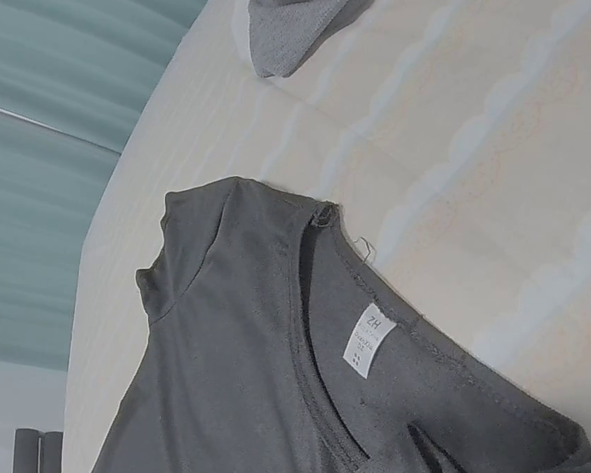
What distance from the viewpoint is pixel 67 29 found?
1.19m

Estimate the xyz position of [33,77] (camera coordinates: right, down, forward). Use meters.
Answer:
(-0.999, -0.670, 1.234)

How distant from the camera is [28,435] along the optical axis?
171.1 centimetres

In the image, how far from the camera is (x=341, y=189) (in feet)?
0.73

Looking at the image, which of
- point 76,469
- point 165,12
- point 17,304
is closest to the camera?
point 76,469

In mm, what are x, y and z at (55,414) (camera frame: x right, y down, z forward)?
(-1628, 1090, 1958)

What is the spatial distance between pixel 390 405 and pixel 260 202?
17.9 cm

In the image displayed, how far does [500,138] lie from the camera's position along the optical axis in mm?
152

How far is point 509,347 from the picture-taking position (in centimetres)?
11.4

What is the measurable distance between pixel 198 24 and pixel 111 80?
577 mm

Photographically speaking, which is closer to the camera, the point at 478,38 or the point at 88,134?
the point at 478,38

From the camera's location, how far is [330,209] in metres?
0.22

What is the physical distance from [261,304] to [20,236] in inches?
74.65

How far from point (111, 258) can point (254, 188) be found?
585 mm

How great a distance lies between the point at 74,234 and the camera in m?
1.68

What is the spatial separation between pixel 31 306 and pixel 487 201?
2362 mm

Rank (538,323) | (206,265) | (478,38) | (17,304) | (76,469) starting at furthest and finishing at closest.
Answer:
(17,304) → (76,469) → (206,265) → (478,38) → (538,323)

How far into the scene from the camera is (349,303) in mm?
179

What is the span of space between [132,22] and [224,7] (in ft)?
2.49

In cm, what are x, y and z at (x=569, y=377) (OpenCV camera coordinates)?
(9.1, 4.1, 9.5)

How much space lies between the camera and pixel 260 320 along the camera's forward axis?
9.19 inches

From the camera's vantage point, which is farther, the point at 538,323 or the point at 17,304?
the point at 17,304

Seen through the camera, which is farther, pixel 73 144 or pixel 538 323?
pixel 73 144
